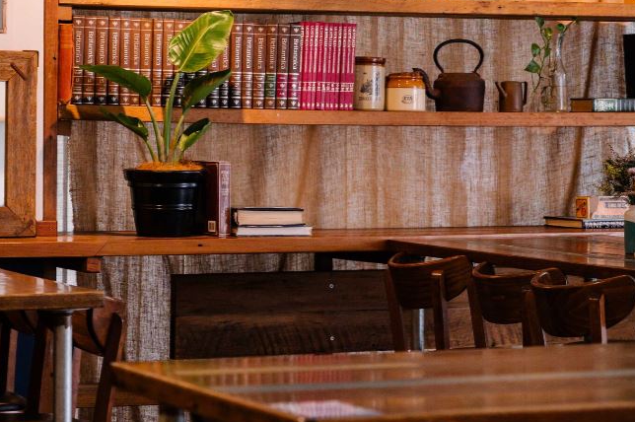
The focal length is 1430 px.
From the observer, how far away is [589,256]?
167 inches

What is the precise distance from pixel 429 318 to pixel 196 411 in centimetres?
318

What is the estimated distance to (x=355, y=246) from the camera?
503 centimetres

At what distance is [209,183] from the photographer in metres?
5.01

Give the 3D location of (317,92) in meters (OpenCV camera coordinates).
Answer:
(0.00, -0.43, 5.18)

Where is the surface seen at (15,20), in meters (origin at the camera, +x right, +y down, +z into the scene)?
(-1.05, -0.66, 4.93)

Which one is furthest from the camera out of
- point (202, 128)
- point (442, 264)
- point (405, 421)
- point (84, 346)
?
point (202, 128)

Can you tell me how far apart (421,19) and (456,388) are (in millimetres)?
3492

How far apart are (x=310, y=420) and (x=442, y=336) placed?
223cm

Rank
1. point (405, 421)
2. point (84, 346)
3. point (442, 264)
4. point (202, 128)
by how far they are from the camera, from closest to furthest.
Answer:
point (405, 421), point (84, 346), point (442, 264), point (202, 128)

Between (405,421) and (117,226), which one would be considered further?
(117,226)

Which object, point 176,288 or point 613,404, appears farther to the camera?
point 176,288

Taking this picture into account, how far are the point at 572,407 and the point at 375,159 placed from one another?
3.53 metres

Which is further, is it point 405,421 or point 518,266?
point 518,266

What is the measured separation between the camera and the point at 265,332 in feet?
16.6

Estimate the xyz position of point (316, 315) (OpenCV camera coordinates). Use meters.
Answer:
(-0.01, 0.37, 5.13)

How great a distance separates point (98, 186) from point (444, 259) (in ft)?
5.39

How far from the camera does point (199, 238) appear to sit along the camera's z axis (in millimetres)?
4896

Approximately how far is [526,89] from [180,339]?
68.2 inches

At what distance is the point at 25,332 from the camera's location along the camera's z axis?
11.9 feet

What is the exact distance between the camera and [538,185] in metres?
5.80

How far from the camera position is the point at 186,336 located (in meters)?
5.00

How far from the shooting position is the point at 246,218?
16.3 ft
